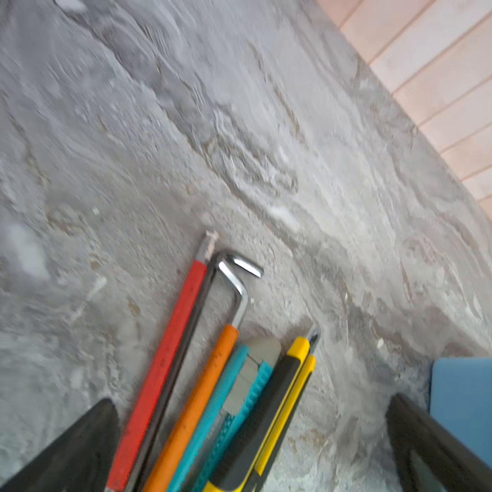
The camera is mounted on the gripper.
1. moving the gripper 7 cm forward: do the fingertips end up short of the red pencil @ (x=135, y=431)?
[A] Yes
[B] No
[B] No
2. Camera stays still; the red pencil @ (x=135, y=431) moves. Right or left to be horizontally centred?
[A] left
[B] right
[B] right
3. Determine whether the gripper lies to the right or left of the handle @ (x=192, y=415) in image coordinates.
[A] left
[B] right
[B] right
